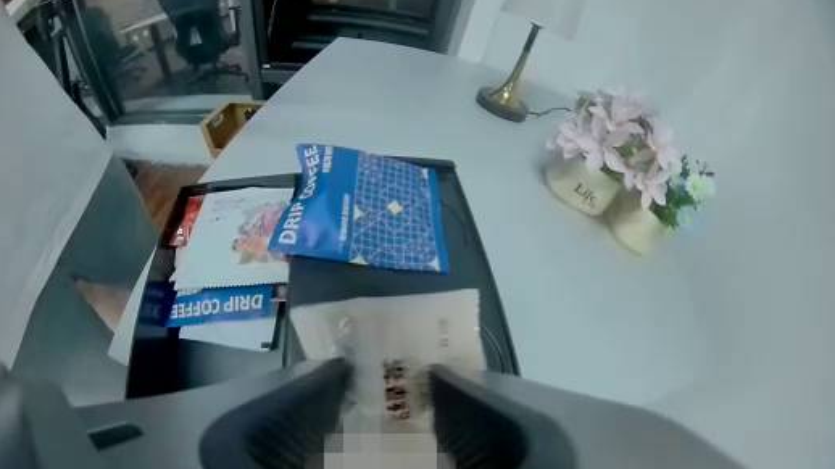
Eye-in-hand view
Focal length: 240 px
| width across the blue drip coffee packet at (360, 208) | 10.9 centimeters |
